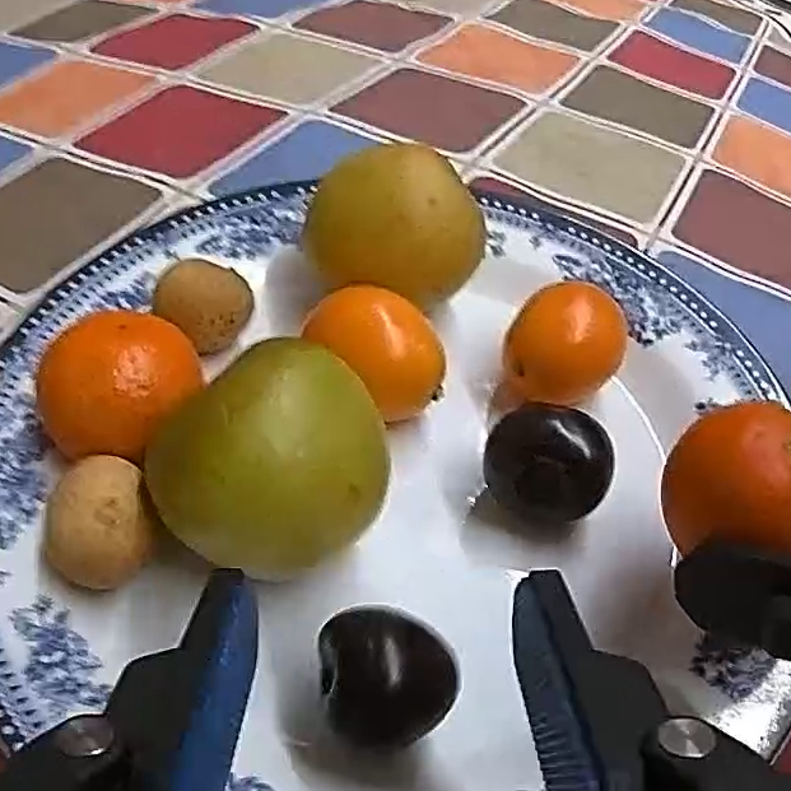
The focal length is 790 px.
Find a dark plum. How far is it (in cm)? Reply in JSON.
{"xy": [390, 674], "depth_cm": 13.2}
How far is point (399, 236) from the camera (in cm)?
19.7
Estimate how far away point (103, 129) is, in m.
0.301
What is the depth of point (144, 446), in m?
0.163
